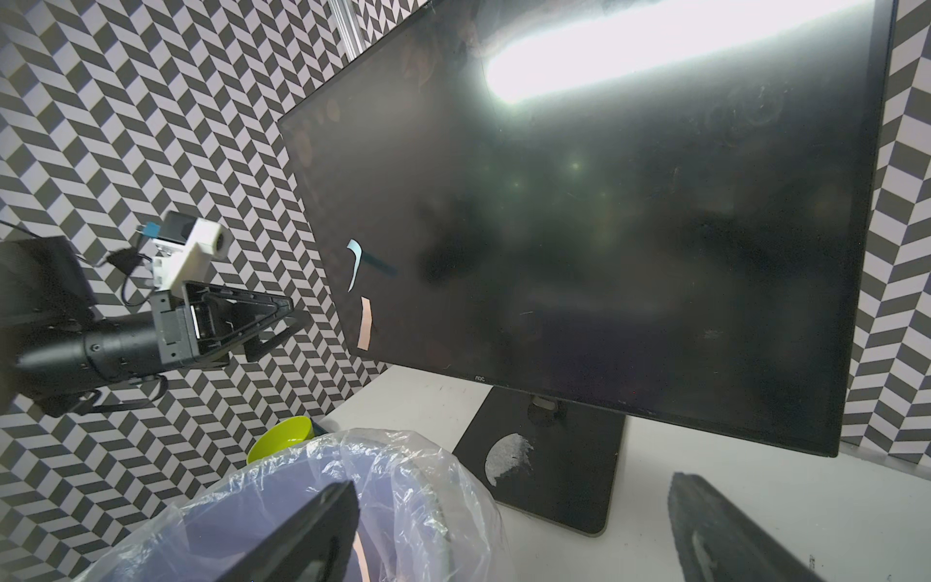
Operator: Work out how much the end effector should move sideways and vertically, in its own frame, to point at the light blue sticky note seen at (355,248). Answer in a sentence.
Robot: Shift 17.8 cm left and 5.4 cm down.
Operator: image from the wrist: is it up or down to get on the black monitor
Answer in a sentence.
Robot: Camera frame says up.
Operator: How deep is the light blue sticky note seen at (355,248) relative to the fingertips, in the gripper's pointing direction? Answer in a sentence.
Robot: It's 37.0 cm.
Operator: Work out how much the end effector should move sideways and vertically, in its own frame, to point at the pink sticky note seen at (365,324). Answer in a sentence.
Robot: The gripper should go 18.1 cm left and 16.7 cm down.
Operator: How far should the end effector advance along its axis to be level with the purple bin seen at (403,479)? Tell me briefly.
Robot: Approximately 7.1 cm.
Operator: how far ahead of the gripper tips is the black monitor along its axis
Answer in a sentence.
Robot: I'd say 18.6 cm.
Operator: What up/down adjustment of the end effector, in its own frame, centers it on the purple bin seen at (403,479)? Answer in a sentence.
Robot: The gripper's vertical error to the purple bin seen at (403,479), expressed in its own frame, is 9.5 cm down.
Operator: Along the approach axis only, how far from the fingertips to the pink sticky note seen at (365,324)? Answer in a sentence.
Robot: That'd be 36.8 cm.
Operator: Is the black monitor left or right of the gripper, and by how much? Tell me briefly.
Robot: Probably 9.0 cm right.
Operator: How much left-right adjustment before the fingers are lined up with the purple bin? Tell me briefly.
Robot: 5.2 cm left.
